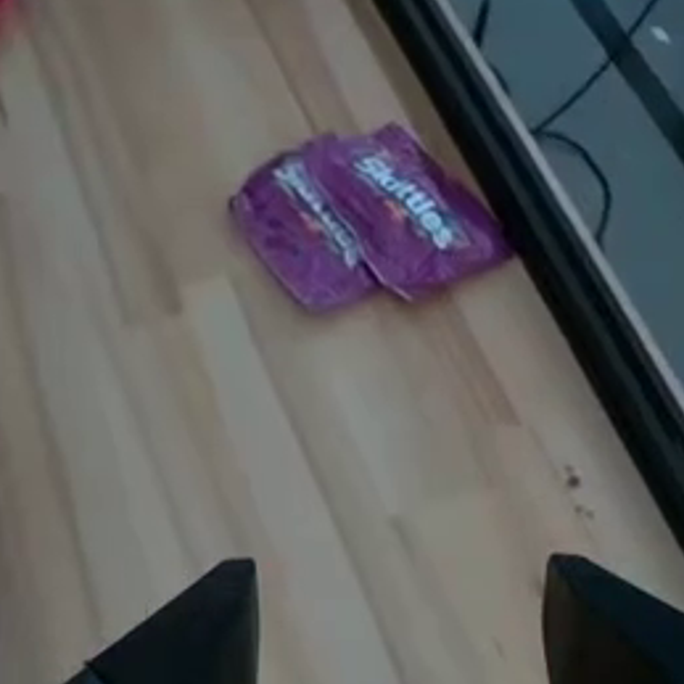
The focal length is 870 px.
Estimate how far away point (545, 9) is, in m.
1.81
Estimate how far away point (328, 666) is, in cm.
30.6
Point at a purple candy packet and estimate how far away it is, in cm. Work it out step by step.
Position in the image: (302, 239)
Opposite edges: (264, 262), (336, 217)
Size in the image = sqrt((336 - 264)^2 + (262 - 217)^2) = 85 px
Real size ≈ 3.8 cm
Distance from the camera = focal length * real size / size in the image = 870 * 3.8 / 85 = 38.9 cm
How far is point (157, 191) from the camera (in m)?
0.39
